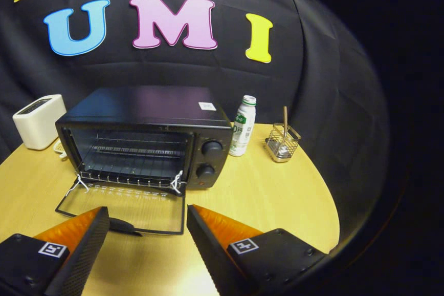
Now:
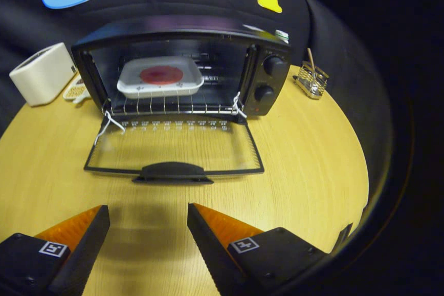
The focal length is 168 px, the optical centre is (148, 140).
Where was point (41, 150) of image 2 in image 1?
[28, 188]
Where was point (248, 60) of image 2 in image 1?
[188, 145]
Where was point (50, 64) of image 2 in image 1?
[47, 115]
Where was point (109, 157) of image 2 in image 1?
[76, 206]
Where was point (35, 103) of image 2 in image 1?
[30, 147]
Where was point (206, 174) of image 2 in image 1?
[137, 232]
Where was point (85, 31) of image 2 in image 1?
[82, 87]
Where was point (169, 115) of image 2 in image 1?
[122, 184]
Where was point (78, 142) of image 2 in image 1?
[56, 190]
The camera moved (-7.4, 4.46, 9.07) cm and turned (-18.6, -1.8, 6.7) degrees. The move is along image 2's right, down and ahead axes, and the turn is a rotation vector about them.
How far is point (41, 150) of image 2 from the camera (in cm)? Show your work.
In image 1: (28, 188)
Lens distortion: too large to triangulate
Estimated depth: about 35.0 cm
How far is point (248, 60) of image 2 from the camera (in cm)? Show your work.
In image 1: (188, 145)
Lens distortion: too large to triangulate
Estimated depth: about 18.7 cm
